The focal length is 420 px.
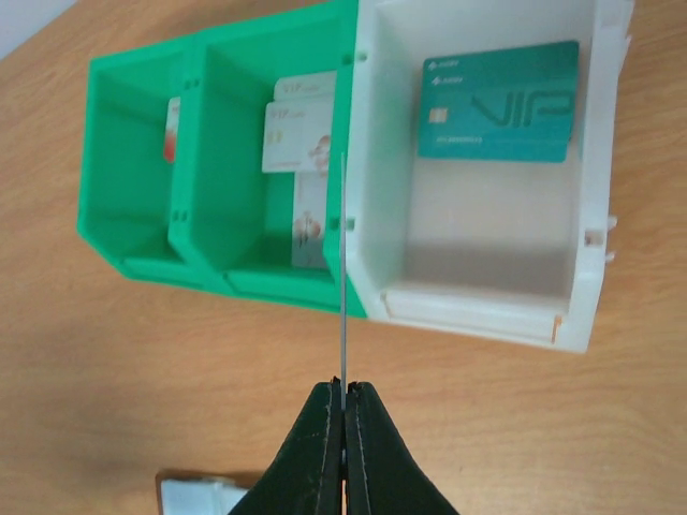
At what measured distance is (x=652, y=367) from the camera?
0.731ft

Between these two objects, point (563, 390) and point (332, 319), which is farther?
point (332, 319)

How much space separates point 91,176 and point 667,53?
0.39 meters

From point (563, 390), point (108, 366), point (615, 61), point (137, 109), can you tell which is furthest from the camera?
point (108, 366)

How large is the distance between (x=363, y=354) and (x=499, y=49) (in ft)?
0.71

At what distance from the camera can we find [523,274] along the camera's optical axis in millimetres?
253

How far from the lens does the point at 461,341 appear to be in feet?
0.89

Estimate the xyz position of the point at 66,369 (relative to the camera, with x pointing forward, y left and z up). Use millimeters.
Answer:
(474, 312, -131)

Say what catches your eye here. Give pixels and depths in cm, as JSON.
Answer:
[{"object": "card", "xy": [308, 236], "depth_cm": 32.0}]

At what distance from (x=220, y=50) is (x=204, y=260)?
140mm

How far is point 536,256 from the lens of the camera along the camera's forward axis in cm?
25.0

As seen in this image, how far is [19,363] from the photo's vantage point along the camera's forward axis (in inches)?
20.53

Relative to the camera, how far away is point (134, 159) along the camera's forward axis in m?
0.36

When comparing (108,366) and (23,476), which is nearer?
(108,366)

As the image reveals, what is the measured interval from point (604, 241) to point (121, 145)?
1.166 feet

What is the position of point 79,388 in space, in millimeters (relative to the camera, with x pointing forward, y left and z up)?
(461, 288, -149)

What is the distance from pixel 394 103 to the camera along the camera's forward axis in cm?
24.7

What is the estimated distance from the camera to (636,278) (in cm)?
22.7
